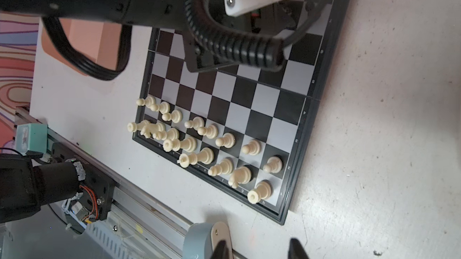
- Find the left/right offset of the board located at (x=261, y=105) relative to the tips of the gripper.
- right by 0.009 m
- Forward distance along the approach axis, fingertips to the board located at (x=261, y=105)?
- approx. 0.171 m
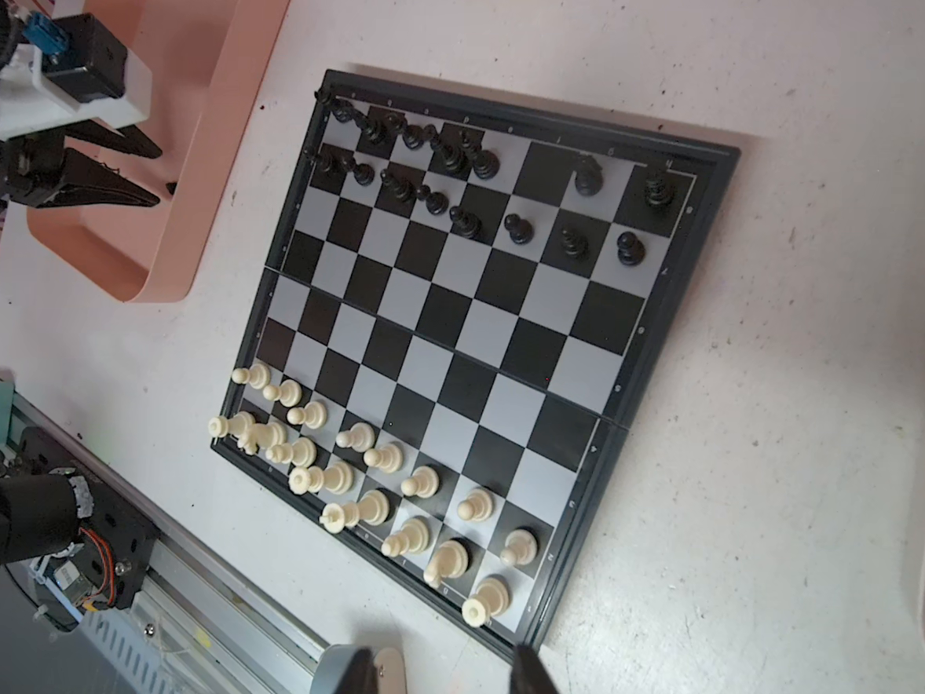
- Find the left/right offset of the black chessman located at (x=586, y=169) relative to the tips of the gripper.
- right by 0.075 m
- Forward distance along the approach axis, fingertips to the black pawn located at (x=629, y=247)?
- approx. 0.174 m
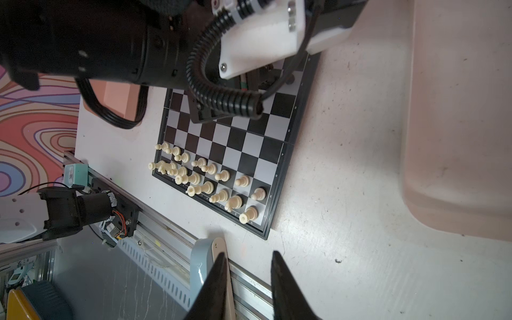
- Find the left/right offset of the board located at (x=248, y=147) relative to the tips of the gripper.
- right by 0.004 m
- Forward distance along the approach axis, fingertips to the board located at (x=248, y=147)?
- approx. 0.171 m
